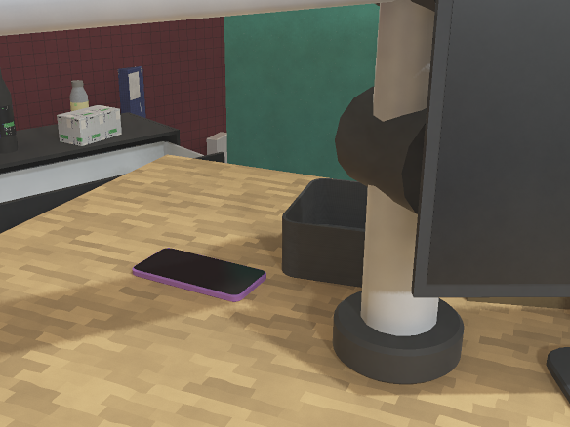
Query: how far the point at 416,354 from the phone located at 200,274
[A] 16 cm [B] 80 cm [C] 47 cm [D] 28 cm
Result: [D] 28 cm
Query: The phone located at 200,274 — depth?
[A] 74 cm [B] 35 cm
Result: [A] 74 cm
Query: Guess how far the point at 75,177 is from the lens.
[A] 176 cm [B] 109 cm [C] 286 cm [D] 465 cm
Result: [A] 176 cm
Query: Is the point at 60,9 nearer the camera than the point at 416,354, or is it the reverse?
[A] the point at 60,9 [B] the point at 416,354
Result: [A] the point at 60,9
